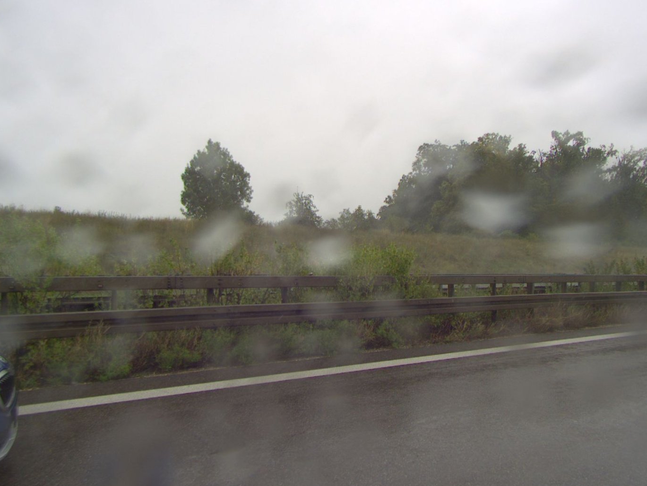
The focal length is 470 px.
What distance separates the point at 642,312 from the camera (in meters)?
13.2

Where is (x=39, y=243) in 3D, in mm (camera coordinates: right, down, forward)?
(-3691, -1, 5885)

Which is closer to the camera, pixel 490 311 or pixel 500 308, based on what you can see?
pixel 490 311

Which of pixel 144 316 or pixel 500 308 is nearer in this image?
pixel 144 316

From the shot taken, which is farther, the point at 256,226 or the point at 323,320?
the point at 256,226

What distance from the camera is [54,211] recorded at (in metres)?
33.4

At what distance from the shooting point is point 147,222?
3594 cm

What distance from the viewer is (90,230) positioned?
32549mm

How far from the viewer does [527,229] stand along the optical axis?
68.0 meters

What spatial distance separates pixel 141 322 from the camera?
615cm

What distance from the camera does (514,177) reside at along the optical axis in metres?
76.6

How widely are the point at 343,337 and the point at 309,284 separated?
125 centimetres

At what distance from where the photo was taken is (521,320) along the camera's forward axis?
10457 millimetres

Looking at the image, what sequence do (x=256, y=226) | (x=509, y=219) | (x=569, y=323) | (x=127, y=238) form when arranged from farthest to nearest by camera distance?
(x=509, y=219) → (x=256, y=226) → (x=127, y=238) → (x=569, y=323)

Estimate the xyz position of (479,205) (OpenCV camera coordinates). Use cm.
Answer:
(2577, -596, 7871)

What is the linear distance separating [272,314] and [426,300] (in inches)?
130

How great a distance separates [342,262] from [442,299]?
7.64 ft

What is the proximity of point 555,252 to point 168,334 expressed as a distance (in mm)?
60298

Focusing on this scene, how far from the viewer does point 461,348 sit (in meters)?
7.91

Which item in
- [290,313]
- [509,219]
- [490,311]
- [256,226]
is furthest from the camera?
[509,219]

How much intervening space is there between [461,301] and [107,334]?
6.76m

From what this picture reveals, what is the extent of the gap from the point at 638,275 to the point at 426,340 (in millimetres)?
9136

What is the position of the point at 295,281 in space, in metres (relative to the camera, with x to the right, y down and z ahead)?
(-0.48, 0.62, 7.75)
